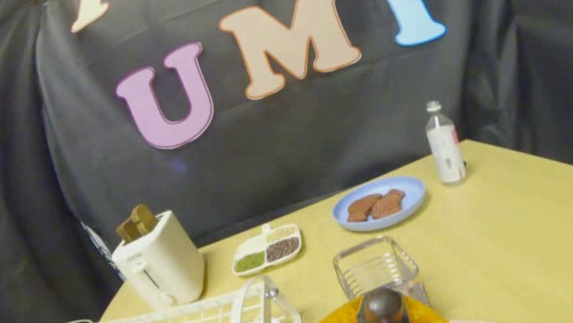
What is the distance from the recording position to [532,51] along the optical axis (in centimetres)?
77.2

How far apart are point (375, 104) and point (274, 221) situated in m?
0.501

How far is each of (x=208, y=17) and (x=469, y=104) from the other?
0.926 meters

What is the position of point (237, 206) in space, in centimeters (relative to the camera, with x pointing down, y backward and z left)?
(15.8, -94.8, 15.9)

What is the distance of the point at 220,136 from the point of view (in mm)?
901

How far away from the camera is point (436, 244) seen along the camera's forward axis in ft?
1.420

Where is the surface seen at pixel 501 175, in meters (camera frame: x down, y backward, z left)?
(0.028, -0.521, -0.448)

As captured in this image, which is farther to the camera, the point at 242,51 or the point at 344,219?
the point at 242,51

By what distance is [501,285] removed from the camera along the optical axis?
274 millimetres

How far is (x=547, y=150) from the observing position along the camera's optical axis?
2.848 ft

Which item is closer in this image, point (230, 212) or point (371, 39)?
point (371, 39)

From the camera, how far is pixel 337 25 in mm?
838

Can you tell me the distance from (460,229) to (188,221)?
81.6 centimetres

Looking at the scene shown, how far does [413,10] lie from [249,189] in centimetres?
84.3

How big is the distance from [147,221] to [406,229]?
0.537m

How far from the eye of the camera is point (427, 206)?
57.1 centimetres

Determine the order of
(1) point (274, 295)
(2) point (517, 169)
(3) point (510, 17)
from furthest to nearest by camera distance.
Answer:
(3) point (510, 17)
(2) point (517, 169)
(1) point (274, 295)

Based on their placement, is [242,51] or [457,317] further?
[242,51]

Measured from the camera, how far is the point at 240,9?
81.9 cm

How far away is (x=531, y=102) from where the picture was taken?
0.868 meters

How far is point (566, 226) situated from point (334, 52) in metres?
0.795

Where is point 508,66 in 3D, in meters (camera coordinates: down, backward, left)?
(-0.429, -0.829, -0.763)

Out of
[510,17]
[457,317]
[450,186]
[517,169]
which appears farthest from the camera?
[510,17]
